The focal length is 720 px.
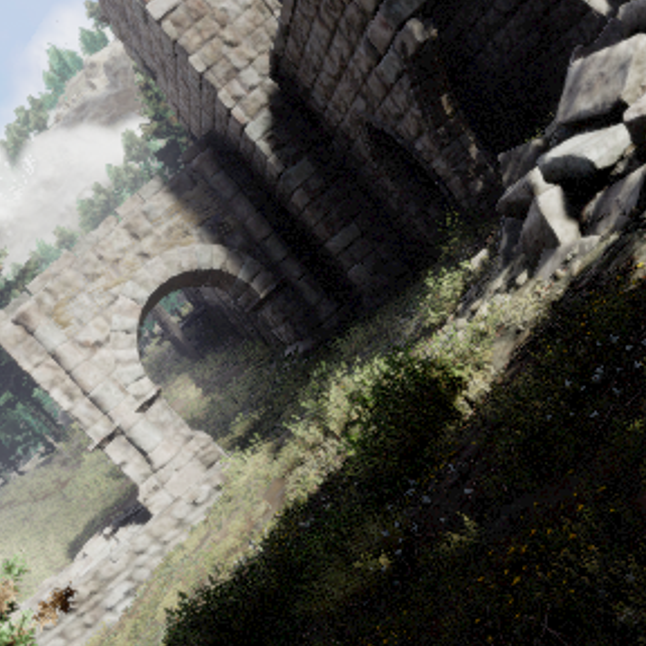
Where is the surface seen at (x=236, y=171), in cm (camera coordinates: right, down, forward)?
(-213, -349, 1894)

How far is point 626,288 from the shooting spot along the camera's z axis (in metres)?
5.07

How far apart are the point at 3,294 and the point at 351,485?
134 feet

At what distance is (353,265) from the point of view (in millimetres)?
16716

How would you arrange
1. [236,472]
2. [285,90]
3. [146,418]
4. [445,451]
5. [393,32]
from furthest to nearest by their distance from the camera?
[146,418], [285,90], [236,472], [393,32], [445,451]

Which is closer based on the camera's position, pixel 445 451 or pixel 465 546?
pixel 465 546

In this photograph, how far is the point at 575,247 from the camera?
23.8ft

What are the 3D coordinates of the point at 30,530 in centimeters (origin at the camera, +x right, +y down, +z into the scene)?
(-1106, 792, 2605)

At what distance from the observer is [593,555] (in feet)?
10.5

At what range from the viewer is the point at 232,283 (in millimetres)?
19731

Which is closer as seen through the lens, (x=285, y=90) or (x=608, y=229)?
(x=608, y=229)

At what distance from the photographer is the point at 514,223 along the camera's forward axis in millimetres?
9314

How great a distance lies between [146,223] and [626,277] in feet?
47.5

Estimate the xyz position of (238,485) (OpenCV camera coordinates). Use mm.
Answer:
(-1738, 3434, 14484)

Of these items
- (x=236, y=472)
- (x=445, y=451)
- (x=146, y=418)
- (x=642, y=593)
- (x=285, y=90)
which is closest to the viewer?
(x=642, y=593)

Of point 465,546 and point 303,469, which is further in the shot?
point 303,469

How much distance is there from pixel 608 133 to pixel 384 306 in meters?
8.30

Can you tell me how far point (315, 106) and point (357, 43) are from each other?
337 centimetres

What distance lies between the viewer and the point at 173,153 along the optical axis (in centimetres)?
5720

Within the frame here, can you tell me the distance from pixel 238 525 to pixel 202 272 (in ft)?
28.0

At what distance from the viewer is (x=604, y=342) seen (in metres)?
4.91

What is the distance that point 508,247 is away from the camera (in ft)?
30.3

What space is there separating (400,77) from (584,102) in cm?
407
